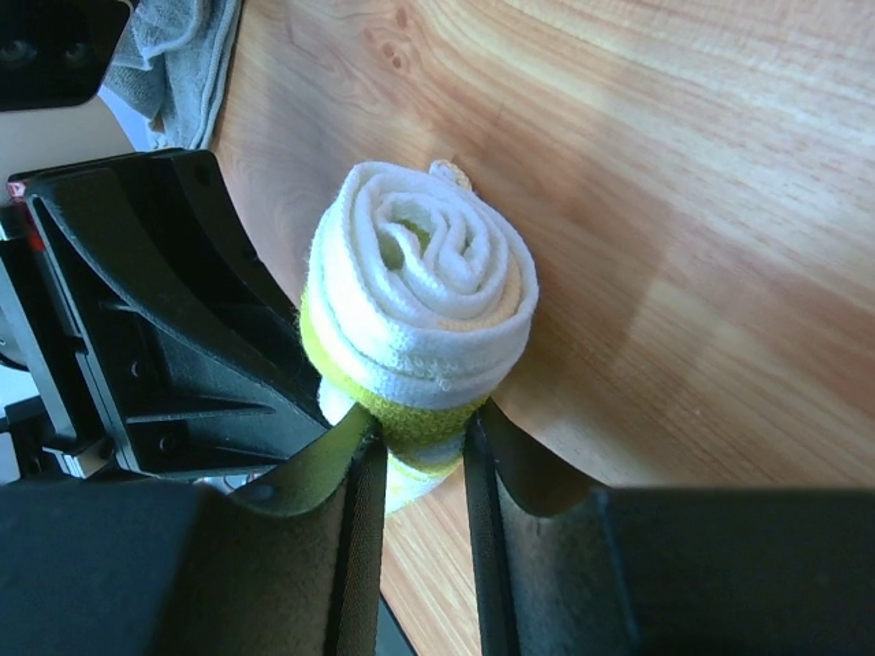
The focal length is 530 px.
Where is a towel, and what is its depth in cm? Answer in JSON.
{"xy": [417, 304], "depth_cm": 10.3}
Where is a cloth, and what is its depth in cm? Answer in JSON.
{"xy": [168, 69], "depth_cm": 31.1}
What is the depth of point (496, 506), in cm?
8.0
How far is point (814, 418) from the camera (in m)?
0.083
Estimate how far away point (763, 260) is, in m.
0.083
